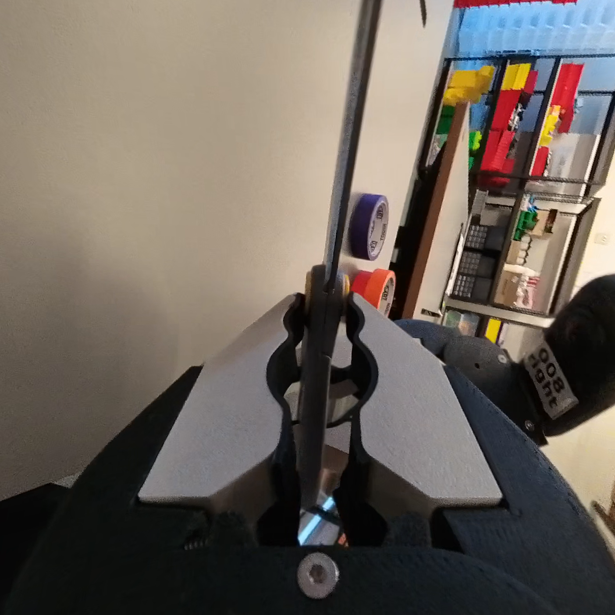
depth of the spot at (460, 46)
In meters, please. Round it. 4.49 meters
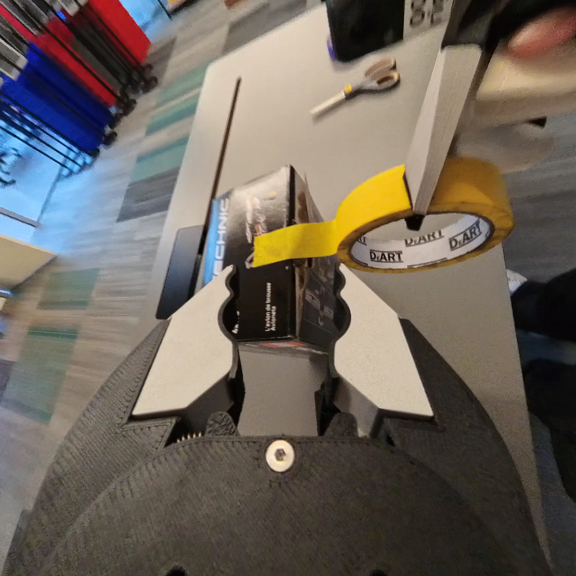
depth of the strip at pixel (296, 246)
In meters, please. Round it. 0.17 meters
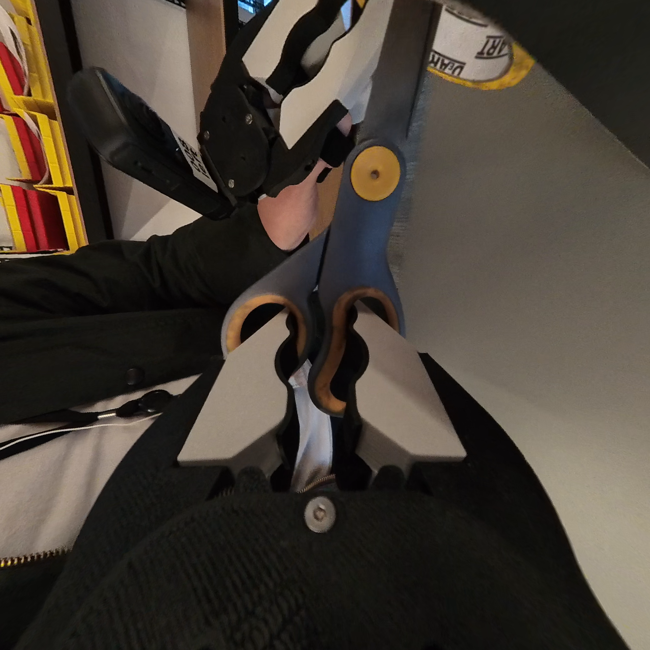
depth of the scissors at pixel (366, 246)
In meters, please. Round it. 0.10 meters
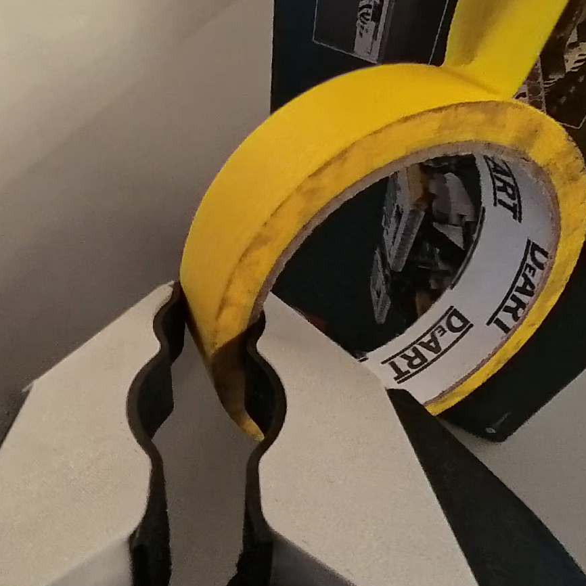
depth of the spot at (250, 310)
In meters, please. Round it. 0.11 meters
